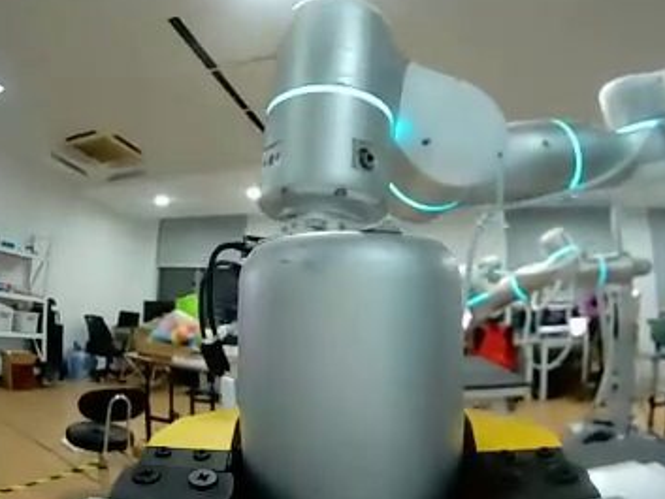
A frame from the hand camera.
(1) Tell me if the surface at (x=98, y=347) is farther away than the surface at (x=441, y=117). Write 1 for yes and 0 for no.
Solution: 1
(2) Tell me if the surface at (x=486, y=149) is farther away than the surface at (x=522, y=70). Write 1 for yes and 0 for no.
Solution: 0
(3) Tell me if the surface at (x=552, y=332) is farther away than the surface at (x=488, y=53). Write 1 for yes and 0 for no.
Solution: 1
